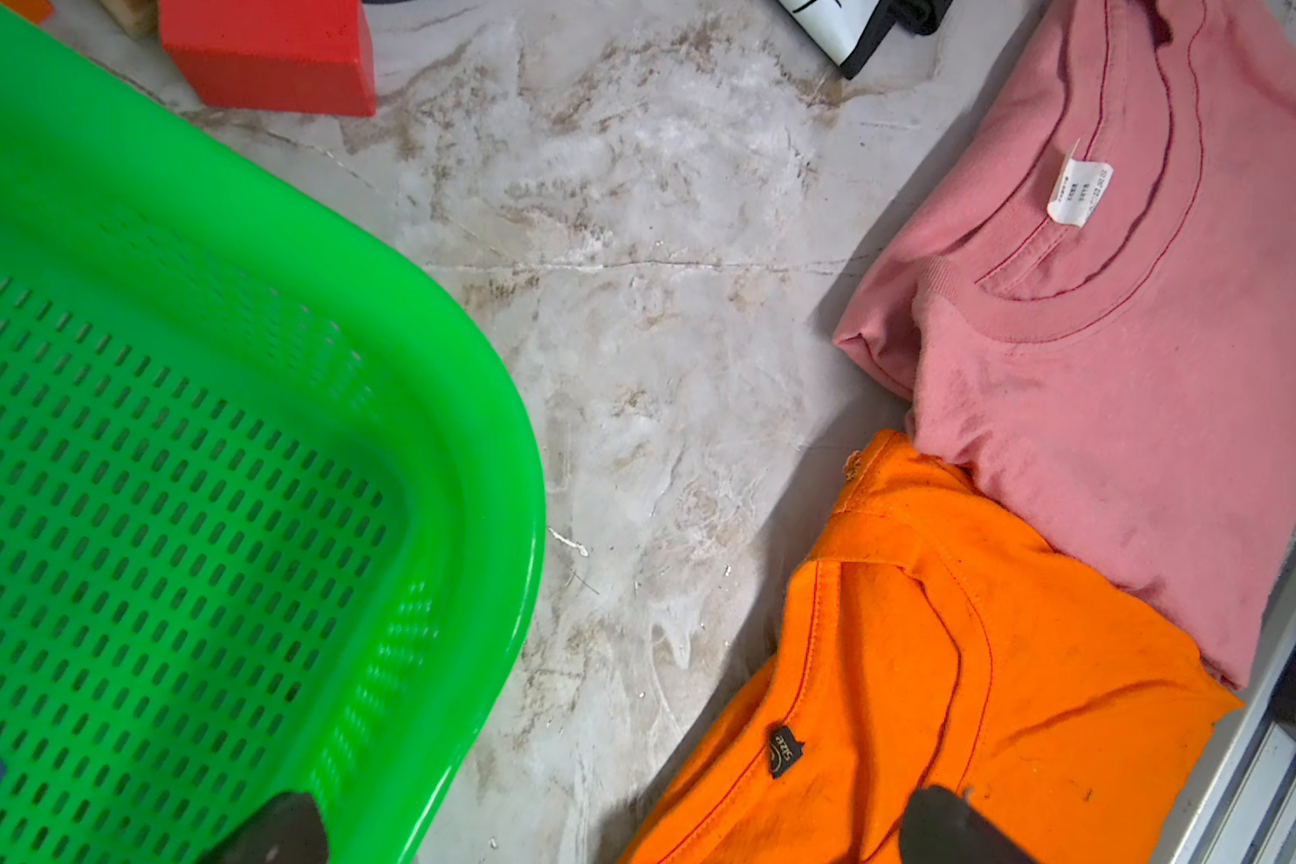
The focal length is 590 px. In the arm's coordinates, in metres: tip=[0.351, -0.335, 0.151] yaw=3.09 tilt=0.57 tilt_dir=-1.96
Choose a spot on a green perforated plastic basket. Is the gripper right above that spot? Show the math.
Green perforated plastic basket: at (478, 415)
Where the gripper would land: (547, 647)
Gap right in the picture ~ -0.024 m
Gap up in the picture ~ 0.067 m
Picture right, in the arm's axes = (cos(yaw), sin(yaw)) = (cos(3.09), sin(3.09)) = (-0.999, 0.052)
Picture up, in the arm's axes = (-sin(yaw), cos(yaw)) = (-0.052, -0.999)
Move = gap right * picture right + gap up * picture up = -0.024 * (-0.999, 0.052) + 0.067 * (-0.052, -0.999) = (0.020, -0.068) m
Goal = tip + move = (0.351, -0.335) + (0.020, -0.068) = (0.371, -0.403) m
Length of the move = sqrt(0.020**2 + (-0.068)**2) = 0.071 m
Lined up (within 0.02 m)? 0.071 >= 0.02, so no
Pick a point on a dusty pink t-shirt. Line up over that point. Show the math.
Dusty pink t-shirt: at (1150, 397)
Where the gripper would land: (547, 647)
Gap right in the picture ~ 0.266 m
Gap up in the picture ~ 0.096 m
Picture right, in the arm's axes = (cos(yaw), sin(yaw)) = (cos(3.09), sin(3.09)) = (-0.999, 0.052)
Picture up, in the arm's axes = (-sin(yaw), cos(yaw)) = (-0.052, -0.999)
Move = gap right * picture right + gap up * picture up = 0.266 * (-0.999, 0.052) + 0.096 * (-0.052, -0.999) = (-0.271, -0.082) m
Goal = tip + move = (0.351, -0.335) + (-0.271, -0.082) = (0.080, -0.417) m
Length of the move = sqrt((-0.271)**2 + (-0.082)**2) = 0.283 m
Already lined up (within 0.02 m)? 0.283 >= 0.02, so no
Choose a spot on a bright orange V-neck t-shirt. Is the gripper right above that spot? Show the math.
Bright orange V-neck t-shirt: at (969, 668)
Where the gripper would land: (547, 647)
Gap right in the picture ~ 0.170 m
Gap up in the picture ~ -0.011 m
Picture right, in the arm's axes = (cos(yaw), sin(yaw)) = (cos(3.09), sin(3.09)) = (-0.999, 0.052)
Picture up, in the arm's axes = (-sin(yaw), cos(yaw)) = (-0.052, -0.999)
Move = gap right * picture right + gap up * picture up = 0.170 * (-0.999, 0.052) + (-0.011) * (-0.052, -0.999) = (-0.169, 0.020) m
Goal = tip + move = (0.351, -0.335) + (-0.169, 0.020) = (0.182, -0.315) m
Length of the move = sqrt((-0.169)**2 + 0.020**2) = 0.170 m
Lined up (within 0.02 m)? 0.170 >= 0.02, so no
